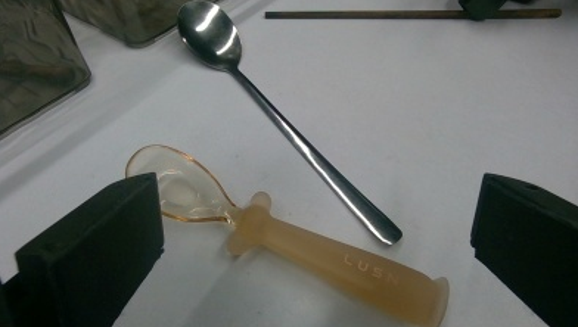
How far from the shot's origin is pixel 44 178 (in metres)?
0.139

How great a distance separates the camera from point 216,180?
142 millimetres

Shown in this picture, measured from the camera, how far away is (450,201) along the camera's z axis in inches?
5.96

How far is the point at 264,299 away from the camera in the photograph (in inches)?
4.63

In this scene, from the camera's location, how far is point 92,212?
6.5cm

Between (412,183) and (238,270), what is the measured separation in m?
0.092

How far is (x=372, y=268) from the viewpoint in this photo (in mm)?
111

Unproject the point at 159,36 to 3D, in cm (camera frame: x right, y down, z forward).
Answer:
(-8.4, -8.3, 20.4)

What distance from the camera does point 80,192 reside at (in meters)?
0.137

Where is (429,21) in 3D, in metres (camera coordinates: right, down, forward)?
(0.112, -0.114, 0.253)

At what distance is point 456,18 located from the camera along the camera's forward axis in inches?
10.20

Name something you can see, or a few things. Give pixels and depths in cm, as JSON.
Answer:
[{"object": "plastic spoon", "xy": [322, 259], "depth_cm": 11.5}]

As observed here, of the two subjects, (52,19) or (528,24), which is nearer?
(52,19)

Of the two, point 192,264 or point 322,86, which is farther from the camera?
point 322,86

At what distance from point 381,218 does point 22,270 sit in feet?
0.404

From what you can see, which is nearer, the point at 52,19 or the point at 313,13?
the point at 52,19

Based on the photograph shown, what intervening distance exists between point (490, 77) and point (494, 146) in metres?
0.066

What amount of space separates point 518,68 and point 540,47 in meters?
0.041
